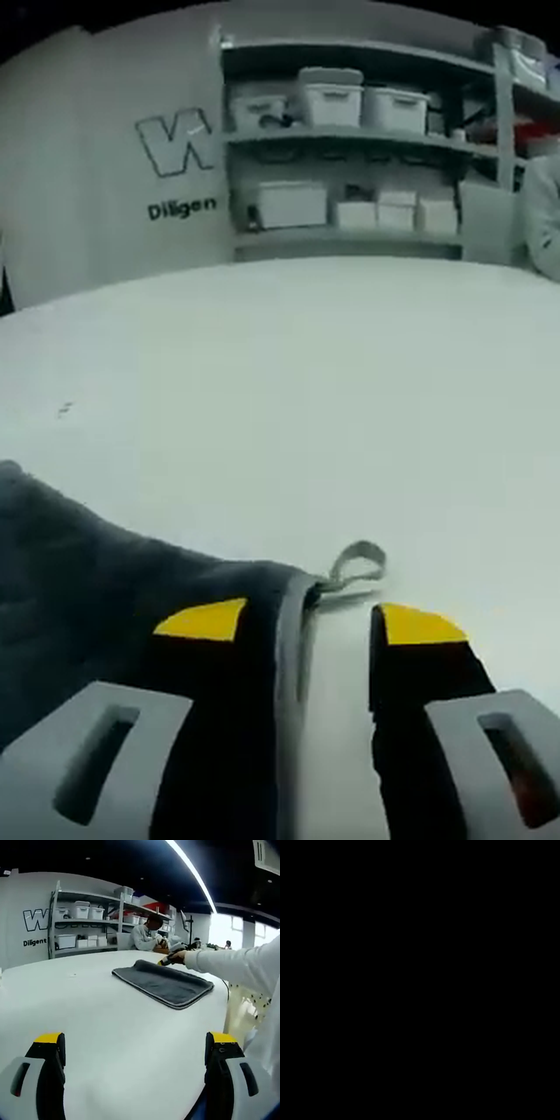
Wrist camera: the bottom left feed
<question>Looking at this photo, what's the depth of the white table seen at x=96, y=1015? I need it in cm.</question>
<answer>26.9 cm.</answer>
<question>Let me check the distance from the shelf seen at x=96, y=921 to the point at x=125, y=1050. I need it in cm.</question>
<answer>240.3 cm.</answer>
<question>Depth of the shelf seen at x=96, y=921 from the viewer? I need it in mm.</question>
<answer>2076 mm.</answer>
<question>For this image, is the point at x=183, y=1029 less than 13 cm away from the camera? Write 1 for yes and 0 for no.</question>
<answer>0</answer>
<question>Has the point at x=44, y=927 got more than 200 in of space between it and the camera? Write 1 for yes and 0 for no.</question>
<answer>0</answer>
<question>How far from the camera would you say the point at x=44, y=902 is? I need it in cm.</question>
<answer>155.7 cm.</answer>
